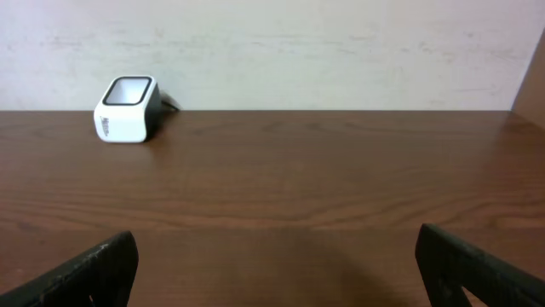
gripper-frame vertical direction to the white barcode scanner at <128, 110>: Down
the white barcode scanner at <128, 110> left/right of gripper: Left
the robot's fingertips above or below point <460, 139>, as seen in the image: Below
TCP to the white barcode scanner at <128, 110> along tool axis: 37cm
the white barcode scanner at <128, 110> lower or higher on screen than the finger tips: Higher
